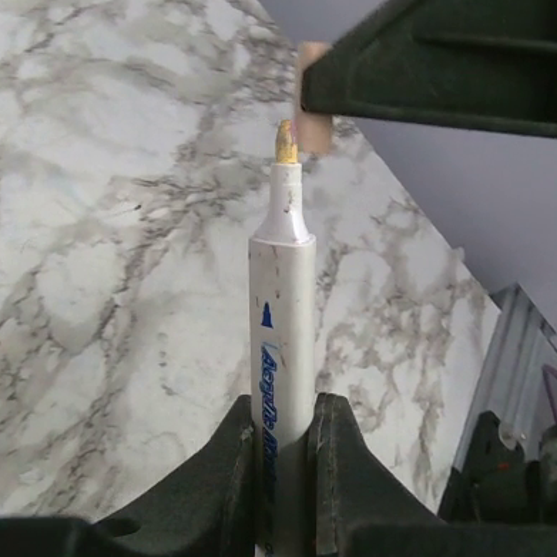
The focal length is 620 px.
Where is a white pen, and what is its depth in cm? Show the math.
Location: (282, 240)
Endpoints: (252, 384), (314, 384)
Size in pixels = 314 - 252 = 62 px
Real size ≈ 1.1 cm
Depth = focal length × real size / size in pixels = 620 × 1.1 / 62 = 11.0 cm
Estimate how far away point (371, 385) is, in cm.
53.0
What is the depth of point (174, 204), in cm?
45.2
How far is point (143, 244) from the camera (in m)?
0.421
